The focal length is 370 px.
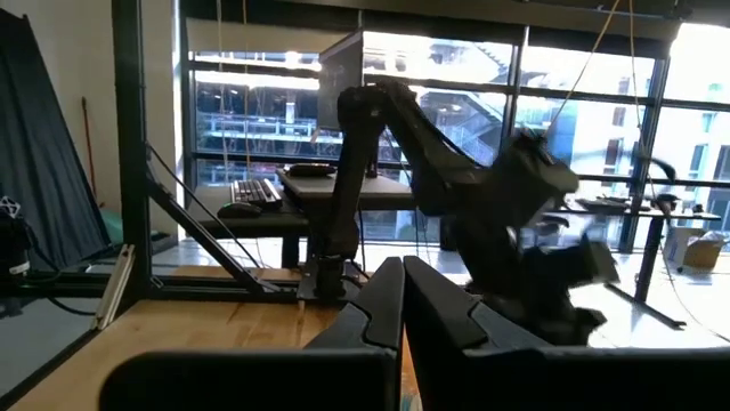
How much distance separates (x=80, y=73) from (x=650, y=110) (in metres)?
5.376

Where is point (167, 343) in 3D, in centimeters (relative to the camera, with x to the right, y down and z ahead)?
(-31.5, 21.2, 56.0)

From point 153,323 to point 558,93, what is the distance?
3939mm

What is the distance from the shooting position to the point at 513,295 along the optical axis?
313 millimetres

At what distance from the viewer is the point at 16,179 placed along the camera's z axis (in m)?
2.222

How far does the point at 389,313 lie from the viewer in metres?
0.069

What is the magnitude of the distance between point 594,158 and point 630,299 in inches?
58.99

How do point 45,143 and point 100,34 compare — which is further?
point 100,34

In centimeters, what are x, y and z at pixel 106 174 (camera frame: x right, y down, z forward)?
(-239.8, -27.9, 328.9)

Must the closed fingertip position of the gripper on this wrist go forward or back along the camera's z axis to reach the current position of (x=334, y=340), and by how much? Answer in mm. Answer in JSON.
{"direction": "back", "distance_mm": 50}

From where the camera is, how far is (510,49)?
3492 millimetres

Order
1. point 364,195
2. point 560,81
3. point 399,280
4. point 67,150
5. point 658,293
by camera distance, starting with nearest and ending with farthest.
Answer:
point 399,280 < point 364,195 < point 67,150 < point 658,293 < point 560,81

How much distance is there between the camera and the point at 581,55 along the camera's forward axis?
3.530m

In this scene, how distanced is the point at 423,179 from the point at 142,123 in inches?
20.64

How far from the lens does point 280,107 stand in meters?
3.495

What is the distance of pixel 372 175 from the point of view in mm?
1579

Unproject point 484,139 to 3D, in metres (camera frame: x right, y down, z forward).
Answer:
(1.113, -0.649, 3.663)

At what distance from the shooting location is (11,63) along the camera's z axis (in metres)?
2.257

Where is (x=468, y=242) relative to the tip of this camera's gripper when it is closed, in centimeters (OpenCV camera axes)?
(8.3, 1.8, 25.0)

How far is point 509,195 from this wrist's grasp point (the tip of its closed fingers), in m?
0.250

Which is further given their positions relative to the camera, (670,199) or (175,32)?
(175,32)

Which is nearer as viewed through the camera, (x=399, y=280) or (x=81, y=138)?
(x=399, y=280)

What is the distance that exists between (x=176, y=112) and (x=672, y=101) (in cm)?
484.0

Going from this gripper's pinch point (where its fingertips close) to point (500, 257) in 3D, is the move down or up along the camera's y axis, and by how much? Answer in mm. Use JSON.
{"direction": "down", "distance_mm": 29}

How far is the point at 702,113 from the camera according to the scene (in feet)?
12.306

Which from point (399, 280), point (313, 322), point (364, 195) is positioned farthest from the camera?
point (364, 195)

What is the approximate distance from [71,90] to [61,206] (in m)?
1.142
